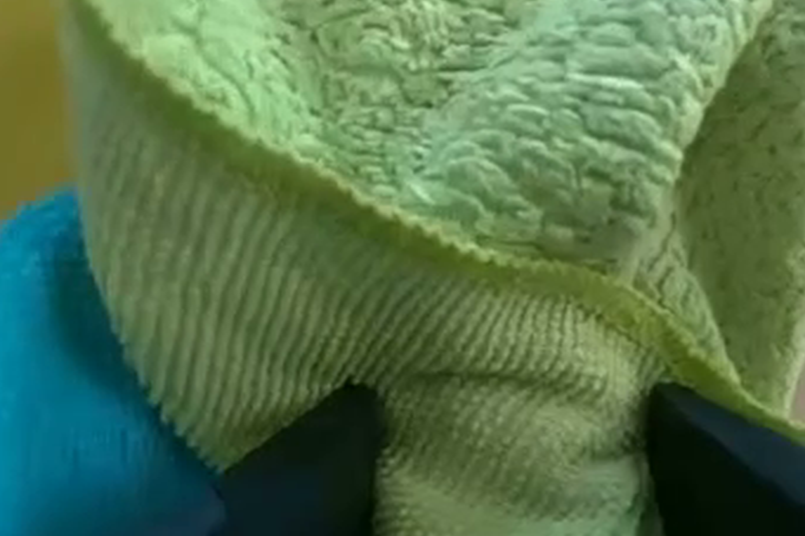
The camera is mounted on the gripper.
The axial distance from the jaws to the lime green towel at (x=475, y=86) is 1.0 cm.
From the wrist cam's viewpoint, getting the tool on the lime green towel at (x=475, y=86) means going up.
